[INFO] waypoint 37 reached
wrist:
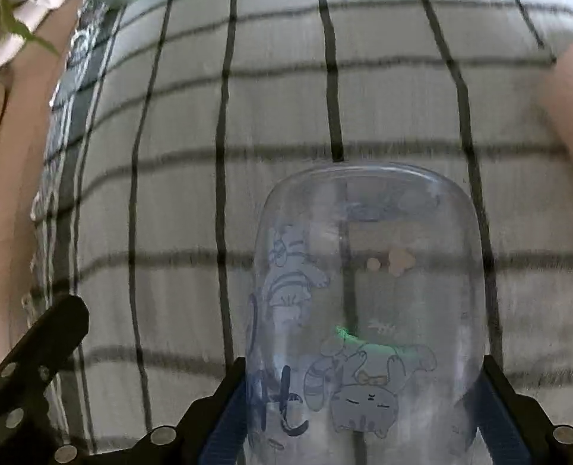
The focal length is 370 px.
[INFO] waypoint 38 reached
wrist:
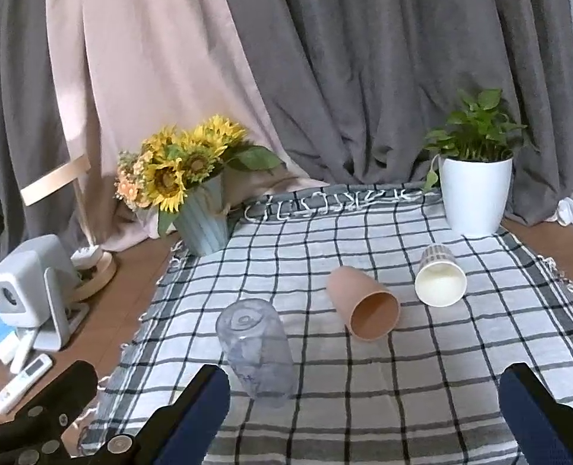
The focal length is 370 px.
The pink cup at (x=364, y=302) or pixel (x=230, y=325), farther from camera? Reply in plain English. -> Between pixel (x=230, y=325) and the pink cup at (x=364, y=302), the one that lies farther from the camera is the pink cup at (x=364, y=302).
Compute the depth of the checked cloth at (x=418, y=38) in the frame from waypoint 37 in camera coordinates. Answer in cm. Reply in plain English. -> Along the camera's viewing axis, the checked cloth at (x=418, y=38) in the frame from waypoint 37 is 16.7 centimetres out.
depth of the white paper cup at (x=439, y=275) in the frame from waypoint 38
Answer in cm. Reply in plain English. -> The white paper cup at (x=439, y=275) in the frame from waypoint 38 appears at a camera distance of 47.3 centimetres.
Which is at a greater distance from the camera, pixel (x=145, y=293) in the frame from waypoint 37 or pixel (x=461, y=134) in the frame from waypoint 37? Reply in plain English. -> Of pixel (x=145, y=293) in the frame from waypoint 37 and pixel (x=461, y=134) in the frame from waypoint 37, the one sitting further away is pixel (x=145, y=293) in the frame from waypoint 37.
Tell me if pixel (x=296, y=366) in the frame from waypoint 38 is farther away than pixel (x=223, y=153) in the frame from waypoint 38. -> no
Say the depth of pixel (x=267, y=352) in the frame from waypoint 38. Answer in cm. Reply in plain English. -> From the look of it, pixel (x=267, y=352) in the frame from waypoint 38 is 35.6 centimetres from the camera.
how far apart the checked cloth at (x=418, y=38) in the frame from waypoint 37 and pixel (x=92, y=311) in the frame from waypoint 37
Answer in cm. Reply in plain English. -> Measured in 3D, the distance from the checked cloth at (x=418, y=38) in the frame from waypoint 37 to pixel (x=92, y=311) in the frame from waypoint 37 is 24.4 centimetres.
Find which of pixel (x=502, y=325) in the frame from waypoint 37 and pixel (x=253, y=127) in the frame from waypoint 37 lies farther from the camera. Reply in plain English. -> Of pixel (x=502, y=325) in the frame from waypoint 37 and pixel (x=253, y=127) in the frame from waypoint 37, the camera is farther from pixel (x=253, y=127) in the frame from waypoint 37.
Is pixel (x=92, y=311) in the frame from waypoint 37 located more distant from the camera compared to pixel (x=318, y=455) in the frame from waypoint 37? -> yes
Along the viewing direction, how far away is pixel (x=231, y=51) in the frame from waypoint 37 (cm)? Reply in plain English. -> The distance from the camera to pixel (x=231, y=51) in the frame from waypoint 37 is 20.6 centimetres.
